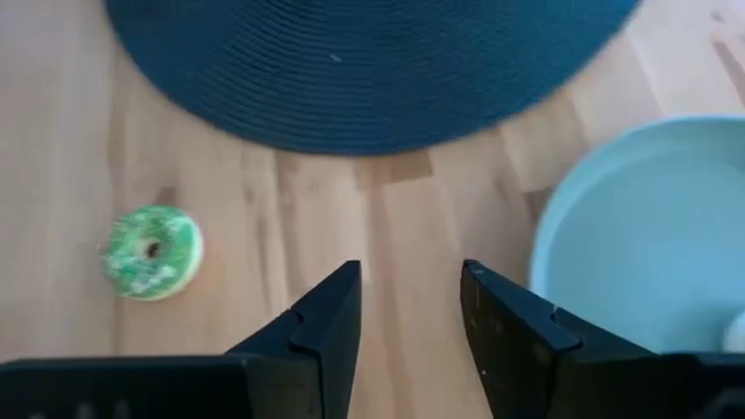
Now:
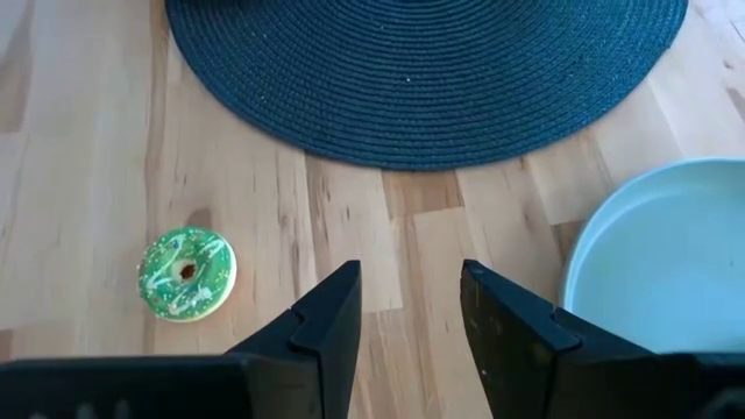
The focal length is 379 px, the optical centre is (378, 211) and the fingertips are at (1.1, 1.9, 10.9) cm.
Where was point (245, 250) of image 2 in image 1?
[210, 228]
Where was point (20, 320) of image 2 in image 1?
out of view
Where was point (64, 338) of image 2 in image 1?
[34, 322]
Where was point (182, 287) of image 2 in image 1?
[146, 265]
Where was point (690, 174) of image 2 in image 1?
[670, 133]
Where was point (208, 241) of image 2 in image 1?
[169, 219]
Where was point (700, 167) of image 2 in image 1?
[679, 125]
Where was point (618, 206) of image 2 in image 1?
[591, 168]
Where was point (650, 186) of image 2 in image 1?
[627, 147]
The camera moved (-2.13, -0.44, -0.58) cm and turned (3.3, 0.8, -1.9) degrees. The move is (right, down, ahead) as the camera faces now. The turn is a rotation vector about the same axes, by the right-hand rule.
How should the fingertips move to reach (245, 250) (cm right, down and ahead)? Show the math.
Same point in image 1: (210, 228)
Lens distortion: small
Without the rotation = (210, 228) rotated by (-3.3, -0.8, 1.9) degrees = (202, 244)
Disparity in x = 202 − 245 = -43 px
Pixels from centre = 202 − 378 = -176 px
Depth = (focal length × move right − pixels from centre × move ahead) ÷ disparity = (379 × (-2.13) − (-176) × (-0.58)) ÷ (-43) = (-807.27 − 102.08) ÷ (-43) = -909.35 ÷ (-43) = 21.1 cm
Right of the camera = (x − centre x) × depth ÷ focal length = (245 − 378) × 21.1 ÷ 379 = -7.4 cm
Down from the camera = (y − centre y) × depth ÷ focal length = (250 − 211) × 21.1 ÷ 379 = 2.2 cm
Offset = (right, down, depth) − fingertips = (-7.4, 2.2, 21.1) − (1.1, 1.9, 10.9) = (-8.5, 0.3, 10.2) cm
Would closing now pinch that exact spot? no
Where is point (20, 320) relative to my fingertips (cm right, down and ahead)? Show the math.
Same point in image 1: out of view, so can't triangulate
Depth ≈ 20.9 cm
Right of the camera ≈ -20.1 cm
Down from the camera ≈ 6.1 cm
Offset = (right, down, depth) − fingertips = (-20.1, 6.1, 20.9) − (1.1, 1.9, 10.9) = (-21.2, 4.2, 10.0) cm
Would closing now pinch that exact spot? no
